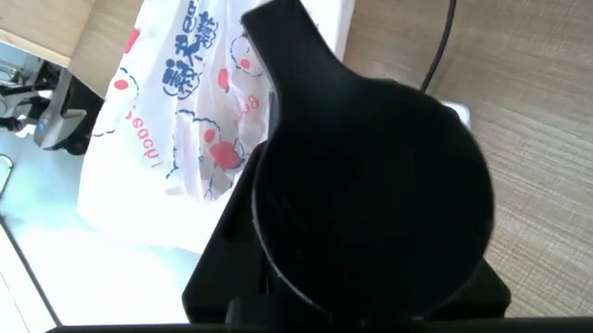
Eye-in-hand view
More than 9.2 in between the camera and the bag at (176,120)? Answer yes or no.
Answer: Yes
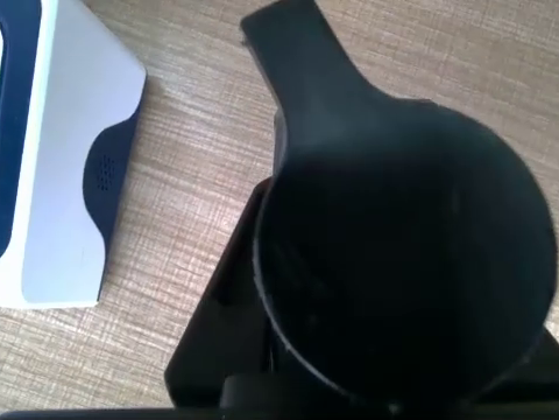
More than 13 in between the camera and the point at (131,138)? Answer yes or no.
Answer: No
